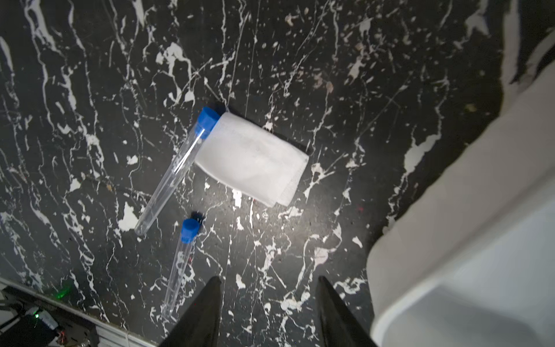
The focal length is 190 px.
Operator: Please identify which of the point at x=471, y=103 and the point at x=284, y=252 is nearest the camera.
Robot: the point at x=471, y=103
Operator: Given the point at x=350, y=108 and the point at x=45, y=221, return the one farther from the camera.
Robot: the point at x=45, y=221
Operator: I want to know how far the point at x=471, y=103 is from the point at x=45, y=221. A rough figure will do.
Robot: around 18 inches
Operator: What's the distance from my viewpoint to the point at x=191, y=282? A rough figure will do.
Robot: around 9 inches
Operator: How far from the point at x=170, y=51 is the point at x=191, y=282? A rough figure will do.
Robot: around 9 inches
